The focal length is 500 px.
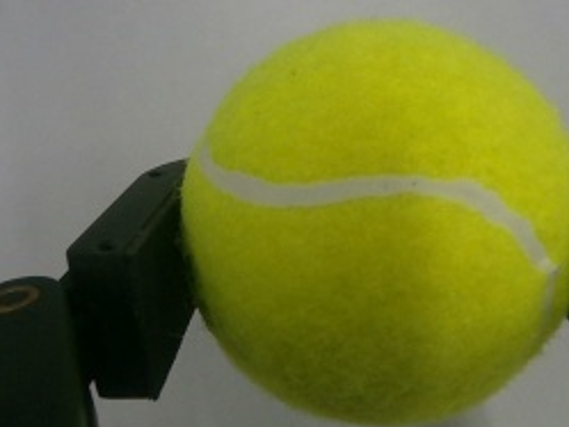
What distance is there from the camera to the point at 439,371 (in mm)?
66

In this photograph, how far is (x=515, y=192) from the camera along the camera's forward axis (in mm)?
65

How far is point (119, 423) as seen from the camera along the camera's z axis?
0.477 ft

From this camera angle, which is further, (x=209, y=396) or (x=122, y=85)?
(x=122, y=85)

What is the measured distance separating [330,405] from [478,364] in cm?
2.2

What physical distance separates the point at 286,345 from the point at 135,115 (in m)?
0.117

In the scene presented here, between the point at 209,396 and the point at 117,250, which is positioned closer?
the point at 117,250

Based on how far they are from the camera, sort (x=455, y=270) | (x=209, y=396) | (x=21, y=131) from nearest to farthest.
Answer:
(x=455, y=270)
(x=209, y=396)
(x=21, y=131)

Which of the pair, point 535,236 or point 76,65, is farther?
point 76,65

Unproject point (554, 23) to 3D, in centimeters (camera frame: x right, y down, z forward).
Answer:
(9.3, -6.5, 16.0)

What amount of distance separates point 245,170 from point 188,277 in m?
0.026

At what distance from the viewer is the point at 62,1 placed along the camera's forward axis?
17.4 centimetres

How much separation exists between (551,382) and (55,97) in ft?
0.580

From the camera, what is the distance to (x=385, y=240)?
0.208 feet

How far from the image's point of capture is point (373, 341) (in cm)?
6.5

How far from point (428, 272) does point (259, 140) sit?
3.0 cm

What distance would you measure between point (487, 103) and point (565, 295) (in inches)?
1.26

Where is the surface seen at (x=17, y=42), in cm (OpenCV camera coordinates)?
(-8.8, -5.7, 17.2)

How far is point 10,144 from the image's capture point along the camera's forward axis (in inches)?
6.48

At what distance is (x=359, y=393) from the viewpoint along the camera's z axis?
69 millimetres

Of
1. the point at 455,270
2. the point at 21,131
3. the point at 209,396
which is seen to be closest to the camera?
the point at 455,270

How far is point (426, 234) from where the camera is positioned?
2.47 inches

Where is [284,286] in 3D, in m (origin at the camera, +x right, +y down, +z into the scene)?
(0.000, 0.010, 0.068)
